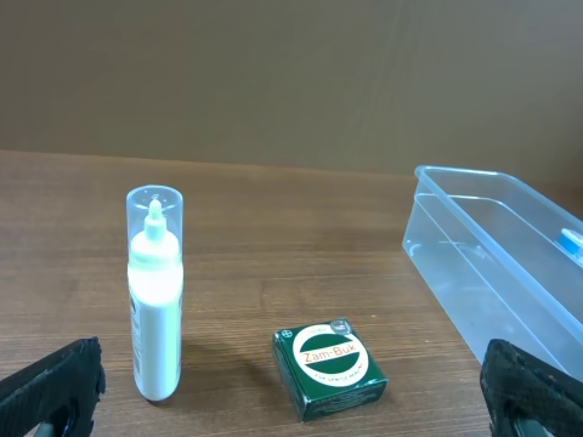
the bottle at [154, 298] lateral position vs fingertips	left by 7.5 cm
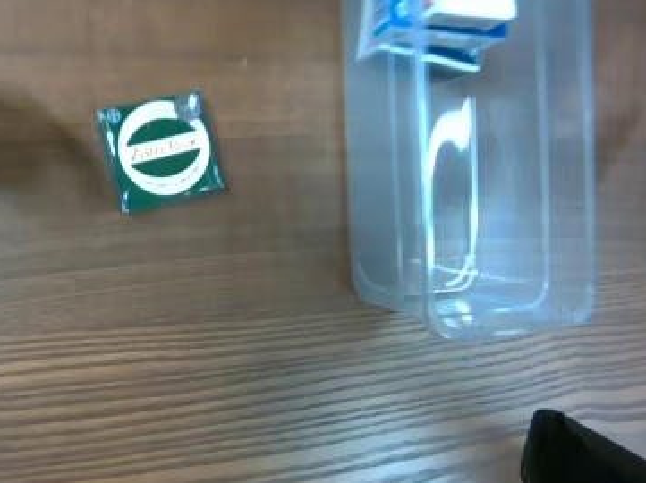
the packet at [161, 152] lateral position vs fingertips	left by 5.2 cm
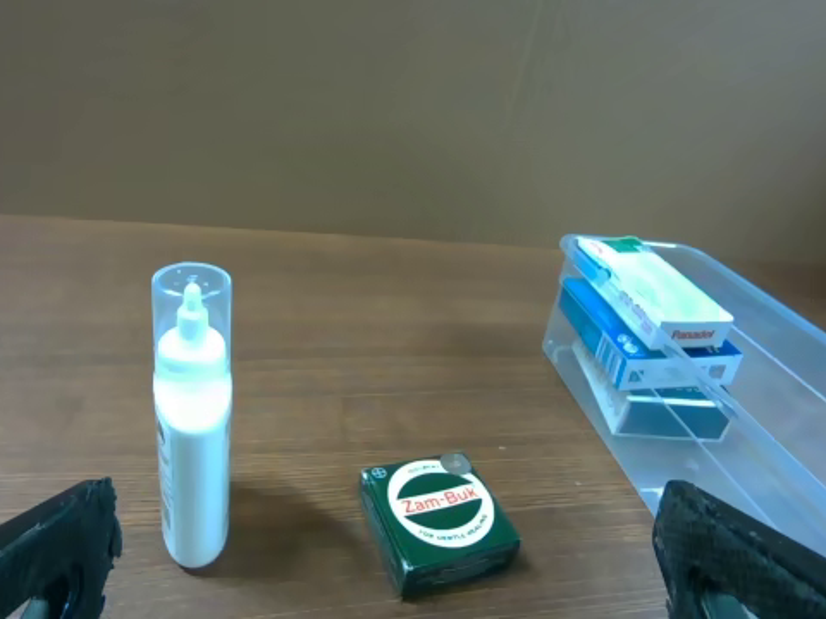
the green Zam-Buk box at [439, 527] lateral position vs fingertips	right by 2.4 cm
